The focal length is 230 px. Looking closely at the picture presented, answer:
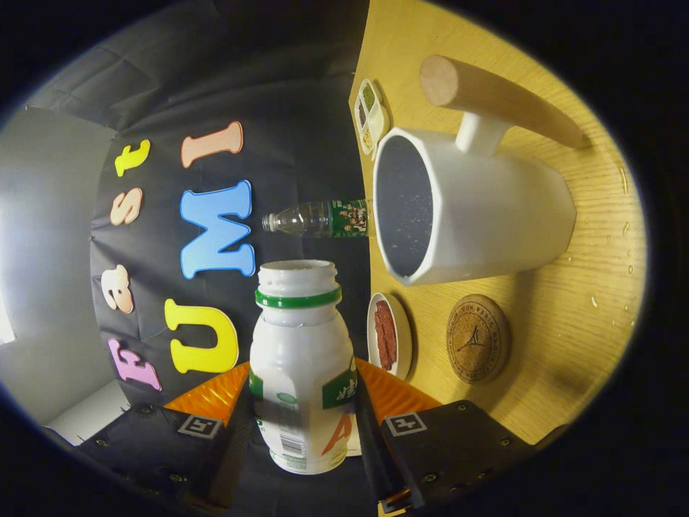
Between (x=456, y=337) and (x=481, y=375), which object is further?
(x=456, y=337)

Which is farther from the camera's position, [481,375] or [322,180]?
[322,180]

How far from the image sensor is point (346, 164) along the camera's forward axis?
0.757 metres

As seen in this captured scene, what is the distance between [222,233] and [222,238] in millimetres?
21

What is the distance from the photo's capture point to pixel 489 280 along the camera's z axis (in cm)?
14.9

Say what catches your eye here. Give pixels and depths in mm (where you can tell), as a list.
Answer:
- table (588, 316)
- bottle (301, 359): 89 mm
- cup (473, 208): 65 mm
- coaster (477, 337): 152 mm

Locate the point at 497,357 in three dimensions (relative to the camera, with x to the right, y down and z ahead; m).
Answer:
(0.110, 0.075, 0.124)

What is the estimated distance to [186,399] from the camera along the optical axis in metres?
0.070

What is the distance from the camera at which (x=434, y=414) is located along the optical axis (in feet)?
0.214

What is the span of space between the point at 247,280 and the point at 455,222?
0.745 meters

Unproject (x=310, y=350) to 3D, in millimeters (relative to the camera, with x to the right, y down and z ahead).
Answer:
(-13, 44, 91)

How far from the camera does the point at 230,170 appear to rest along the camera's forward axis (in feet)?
2.414

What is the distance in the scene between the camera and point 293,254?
73.3 cm

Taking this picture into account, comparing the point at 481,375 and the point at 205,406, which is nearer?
the point at 205,406

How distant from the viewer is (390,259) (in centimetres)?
11.0

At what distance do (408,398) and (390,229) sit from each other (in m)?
0.097

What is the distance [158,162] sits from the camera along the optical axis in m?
0.711

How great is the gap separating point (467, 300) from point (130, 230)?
45.24 inches
